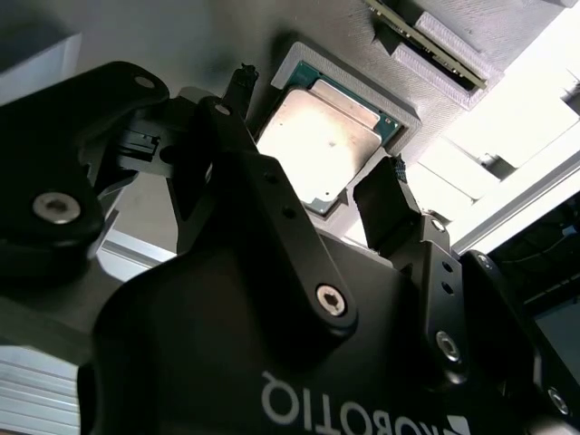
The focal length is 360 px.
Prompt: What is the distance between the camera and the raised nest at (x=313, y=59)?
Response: It's roughly 12.4 cm from the lens.

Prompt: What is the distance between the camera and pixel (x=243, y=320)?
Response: It's roughly 6.8 cm from the lens.

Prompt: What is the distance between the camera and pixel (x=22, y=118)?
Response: It's roughly 7.4 cm from the lens.

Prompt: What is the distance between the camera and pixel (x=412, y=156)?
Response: It's roughly 16.0 cm from the lens.

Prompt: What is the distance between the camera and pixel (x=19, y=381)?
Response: It's roughly 33.4 cm from the lens.

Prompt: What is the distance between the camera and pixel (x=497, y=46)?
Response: It's roughly 12.8 cm from the lens.

